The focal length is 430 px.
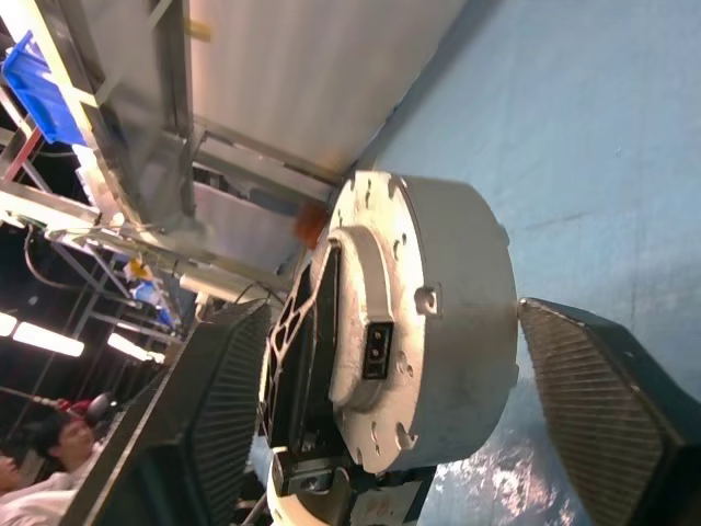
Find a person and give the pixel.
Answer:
(76, 445)

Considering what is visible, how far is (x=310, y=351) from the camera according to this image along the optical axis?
0.12 m

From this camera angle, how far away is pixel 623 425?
0.07 m

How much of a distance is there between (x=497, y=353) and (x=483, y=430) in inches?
0.69

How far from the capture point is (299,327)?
0.12m

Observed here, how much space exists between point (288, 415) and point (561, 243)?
21.3 cm

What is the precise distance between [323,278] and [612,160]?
22.1 centimetres

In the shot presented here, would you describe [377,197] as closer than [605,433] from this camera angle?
No

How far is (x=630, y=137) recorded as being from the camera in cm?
24.2

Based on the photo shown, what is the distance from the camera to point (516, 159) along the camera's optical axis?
0.36 metres

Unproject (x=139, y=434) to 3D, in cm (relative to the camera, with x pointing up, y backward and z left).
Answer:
(-2.4, -6.1, 2.9)

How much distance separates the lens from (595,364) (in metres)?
0.07

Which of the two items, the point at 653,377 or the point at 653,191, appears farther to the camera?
the point at 653,191

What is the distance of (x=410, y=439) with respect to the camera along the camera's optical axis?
92 millimetres

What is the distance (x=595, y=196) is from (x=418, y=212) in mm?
204

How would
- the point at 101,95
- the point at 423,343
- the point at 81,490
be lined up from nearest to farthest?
1. the point at 81,490
2. the point at 423,343
3. the point at 101,95

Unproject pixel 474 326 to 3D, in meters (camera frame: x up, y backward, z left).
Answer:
(-0.013, -0.089, -0.027)

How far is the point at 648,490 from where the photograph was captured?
0.06 m
